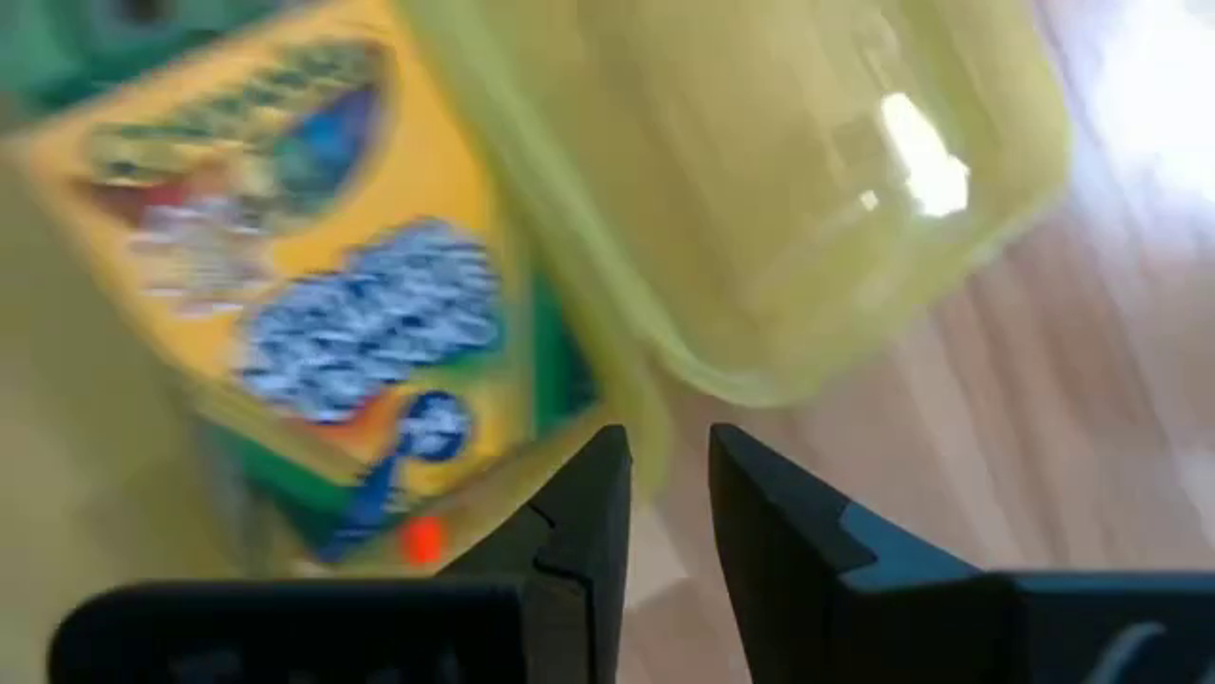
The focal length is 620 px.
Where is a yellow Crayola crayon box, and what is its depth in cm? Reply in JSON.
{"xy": [262, 181], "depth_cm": 12.0}
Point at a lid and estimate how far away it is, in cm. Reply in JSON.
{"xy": [779, 154], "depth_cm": 17.8}
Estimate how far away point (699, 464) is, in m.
0.182
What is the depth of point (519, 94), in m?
0.165
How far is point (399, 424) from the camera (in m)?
0.130
